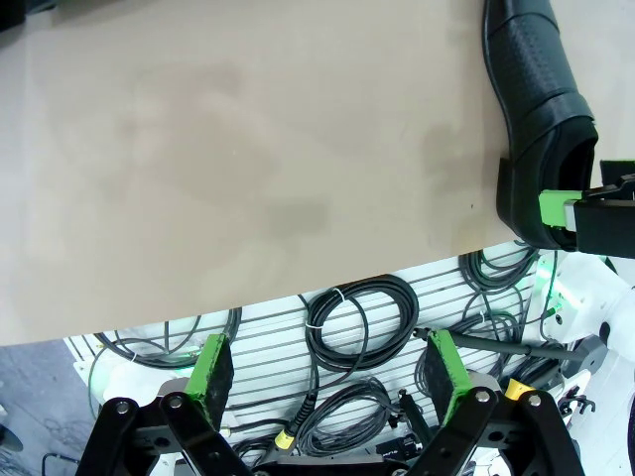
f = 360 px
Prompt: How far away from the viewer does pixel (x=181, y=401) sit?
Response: Depth: 93 millimetres.

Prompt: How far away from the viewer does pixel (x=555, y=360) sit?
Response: Depth: 706 millimetres.

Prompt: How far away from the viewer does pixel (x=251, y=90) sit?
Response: Depth: 249 millimetres.

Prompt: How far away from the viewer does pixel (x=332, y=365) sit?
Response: Depth: 547 millimetres.

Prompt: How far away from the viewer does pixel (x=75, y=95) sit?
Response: Depth: 220 millimetres.

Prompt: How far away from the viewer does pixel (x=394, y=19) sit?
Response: Depth: 241 millimetres.

